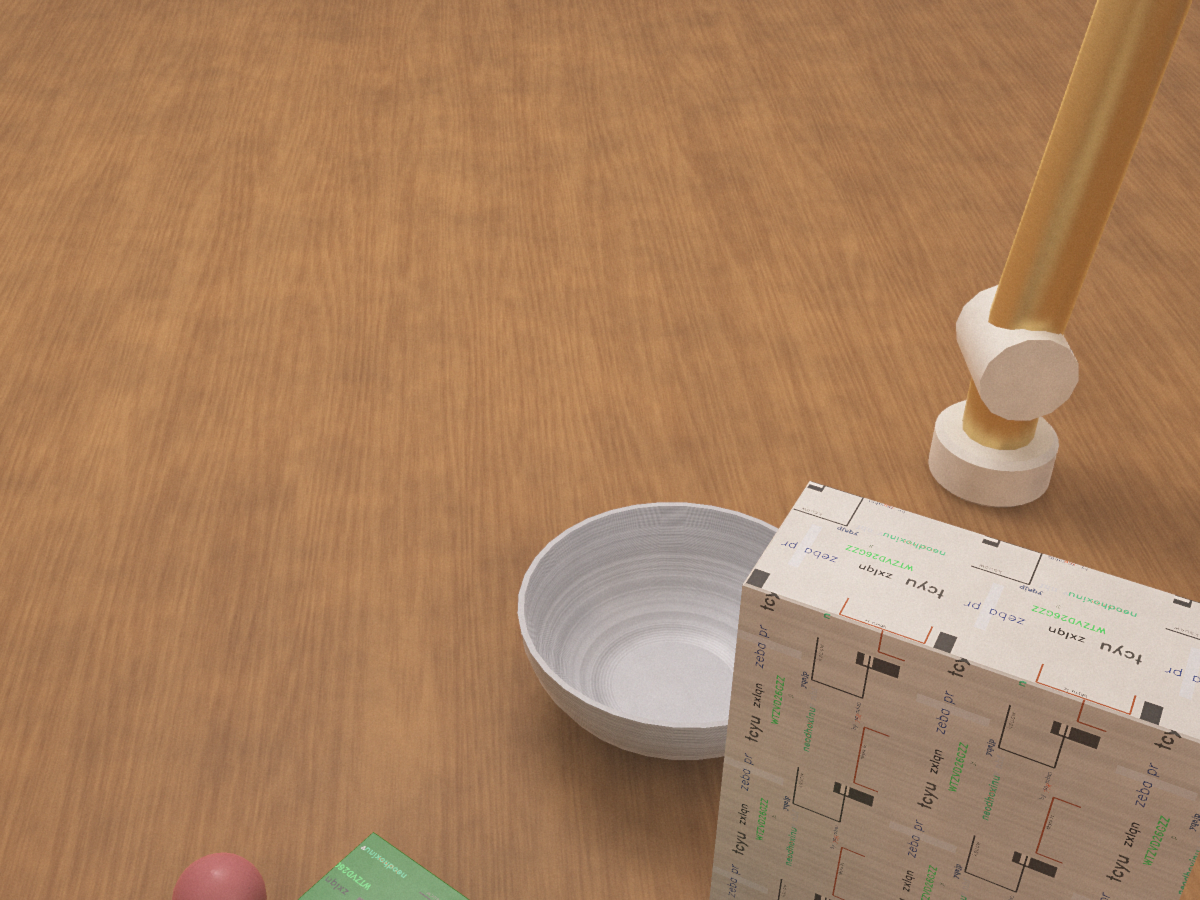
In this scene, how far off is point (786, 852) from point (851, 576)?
0.421ft

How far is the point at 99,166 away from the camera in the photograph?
1.229 metres

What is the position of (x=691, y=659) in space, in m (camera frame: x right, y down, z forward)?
(0.048, 0.111, 0.771)

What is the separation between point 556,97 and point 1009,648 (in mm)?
988

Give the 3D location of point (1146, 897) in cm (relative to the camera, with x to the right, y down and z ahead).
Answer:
(18.2, 14.9, 48.6)

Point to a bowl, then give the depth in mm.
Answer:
(643, 623), 788 mm

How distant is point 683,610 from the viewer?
0.792 m

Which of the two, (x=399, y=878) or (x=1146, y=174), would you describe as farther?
(x=1146, y=174)

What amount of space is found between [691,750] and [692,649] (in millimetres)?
110

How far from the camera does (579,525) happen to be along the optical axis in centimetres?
76.9

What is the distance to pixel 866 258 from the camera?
44.41 inches

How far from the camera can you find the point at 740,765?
1.789 feet

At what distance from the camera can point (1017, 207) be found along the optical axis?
120.1cm

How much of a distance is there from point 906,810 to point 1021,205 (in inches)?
31.47

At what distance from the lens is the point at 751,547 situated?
78.2cm

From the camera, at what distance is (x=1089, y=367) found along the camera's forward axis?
39.81 inches

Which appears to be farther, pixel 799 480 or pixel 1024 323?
pixel 799 480
